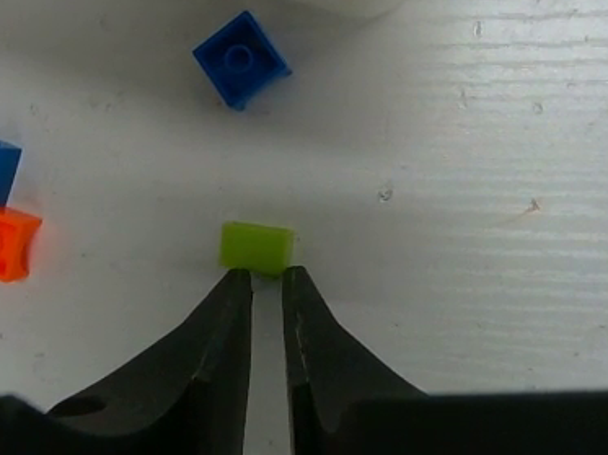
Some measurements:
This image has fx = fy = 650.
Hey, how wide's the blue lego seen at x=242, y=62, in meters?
0.016 m, roughly.

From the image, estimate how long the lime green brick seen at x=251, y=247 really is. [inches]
Somewhere around 0.7 in.

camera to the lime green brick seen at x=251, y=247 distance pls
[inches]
The camera is 6.0 in from the lime green brick seen at x=251, y=247.

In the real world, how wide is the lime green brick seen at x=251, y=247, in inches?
0.4 in or so.

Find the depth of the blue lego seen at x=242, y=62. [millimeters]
That's 145 mm.

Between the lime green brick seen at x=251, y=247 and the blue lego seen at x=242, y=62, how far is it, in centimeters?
Approximately 4.3 cm.

